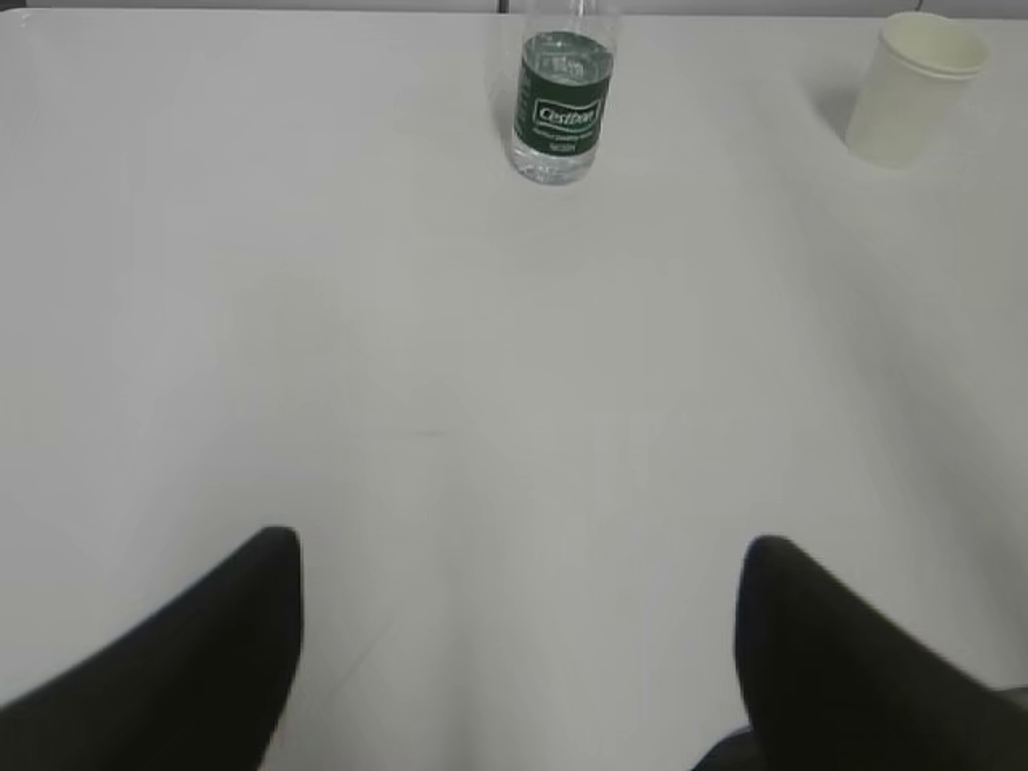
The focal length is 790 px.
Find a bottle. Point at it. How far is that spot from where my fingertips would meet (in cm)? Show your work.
Where the fingertips would meet: pixel (528, 567), depth ≈ 12.0 cm
Bottle: pixel (569, 32), depth ≈ 47.3 cm
Forward = object depth - fingertip depth = 47.3 - 12.0 = 35.3 cm
Right of the fingertips ≈ 3.1 cm
Down from the fingertips ≈ -22.6 cm
Total distance = √(forward² + right² + down²) = √(35.3² + 3.1² + (-22.6)²) = 42.0 cm
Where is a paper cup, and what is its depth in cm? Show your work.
Location: (926, 60)
Edge pixels: (869, 70), (950, 110)
Size in the image = √((950 - 869)² + (110 - 70)²) = 90 px
Physical size ≈ 6.0 cm
Depth = focal length · physical size / size in the image = 790 · 6.0 / 90 = 52.7 cm
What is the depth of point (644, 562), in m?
0.373
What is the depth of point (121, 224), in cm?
49.2
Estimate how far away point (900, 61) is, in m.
0.535
